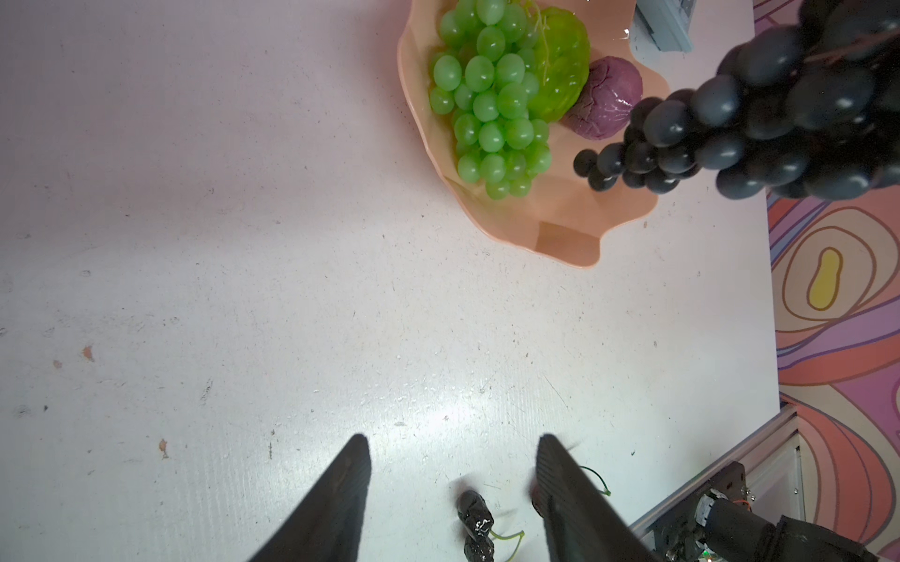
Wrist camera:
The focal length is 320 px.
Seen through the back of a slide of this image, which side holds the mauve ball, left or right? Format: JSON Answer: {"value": "left"}
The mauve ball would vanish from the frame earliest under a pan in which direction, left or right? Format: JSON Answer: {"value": "left"}
